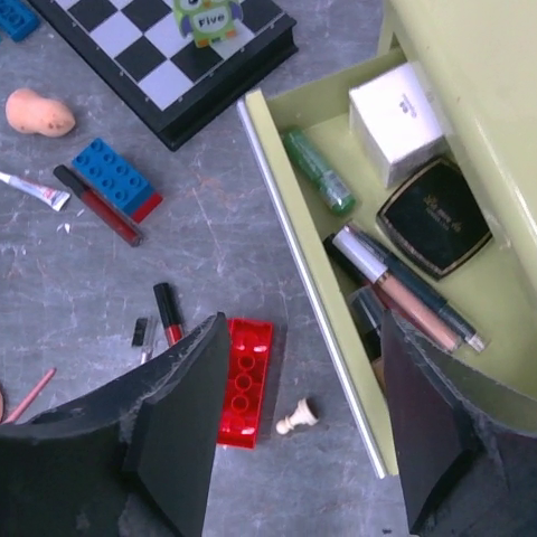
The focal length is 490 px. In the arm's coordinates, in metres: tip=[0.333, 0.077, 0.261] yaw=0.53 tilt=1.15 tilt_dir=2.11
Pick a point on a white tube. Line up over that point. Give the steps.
White tube: at (53, 196)
Where the gripper would land: (315, 371)
Error right in the image ~ -0.233 m
Error up in the image ~ 0.152 m
Image right, in the arm's axes = (cos(yaw), sin(yaw)) = (cos(0.53), sin(0.53)) = (0.863, 0.506)
Image up, in the arm's axes = (-sin(yaw), cos(yaw)) = (-0.506, 0.863)
Move = error right * image right + error up * image up = -0.233 * (0.863, 0.506) + 0.152 * (-0.506, 0.863) = (-0.278, 0.013) m
New position = tip + move = (0.333, 0.077) + (-0.278, 0.013) = (0.055, 0.090) m
Distance to move = sqrt((-0.278)**2 + 0.013**2) = 0.278 m
Already lined up (within 0.02 m)? 0.278 >= 0.02, so no
